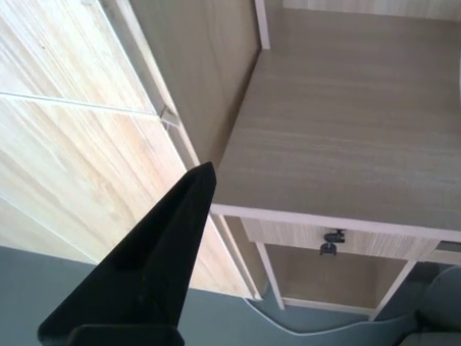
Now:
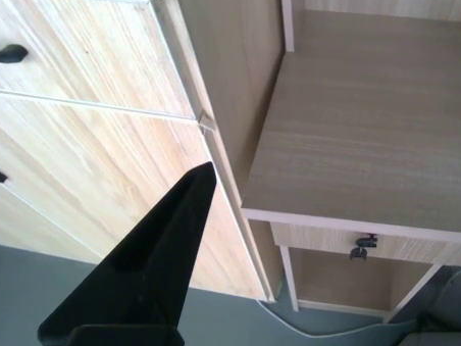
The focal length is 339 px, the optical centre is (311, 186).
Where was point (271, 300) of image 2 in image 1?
[257, 298]
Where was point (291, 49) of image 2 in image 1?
[266, 47]
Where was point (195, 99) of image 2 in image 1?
[155, 94]
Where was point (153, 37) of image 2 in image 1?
[104, 32]
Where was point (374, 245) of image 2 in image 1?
[342, 240]
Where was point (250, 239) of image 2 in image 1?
[228, 235]
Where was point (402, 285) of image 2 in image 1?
[384, 282]
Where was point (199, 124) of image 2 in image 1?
[161, 119]
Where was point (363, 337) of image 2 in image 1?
[349, 335]
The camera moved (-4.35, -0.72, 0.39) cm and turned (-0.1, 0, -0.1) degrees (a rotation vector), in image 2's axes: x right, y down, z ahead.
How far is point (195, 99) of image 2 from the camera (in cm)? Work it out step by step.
In image 1: (155, 94)
Lens distortion: small
With the camera's turn undone = (155, 94) rotated by (0.1, 0, 0.1) degrees = (155, 93)
Disparity in x = 155 − 195 = -40 px
Pixels from centre = 155 − 311 = -156 px
Depth = (focal length × move right − pixels from centre × move ahead) ÷ disparity = (339 × (-4.35) − (-156) × 0.39) ÷ (-40) = (-1474.65 − (-60.84)) ÷ (-40) = -1413.81 ÷ (-40) = 35.3 cm
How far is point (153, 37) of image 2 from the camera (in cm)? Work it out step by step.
In image 1: (104, 32)
Lens distortion: small
With the camera's turn undone = (104, 32) rotated by (0.1, 0, 0.1) degrees = (104, 31)
Disparity in x = 104 − 153 = -49 px
Pixels from centre = 104 − 311 = -207 px
Depth = (focal length × move right − pixels from centre × move ahead) ÷ disparity = (339 × (-4.35) − (-207) × 0.39) ÷ (-49) = (-1474.65 − (-80.73)) ÷ (-49) = -1393.92 ÷ (-49) = 28.4 cm
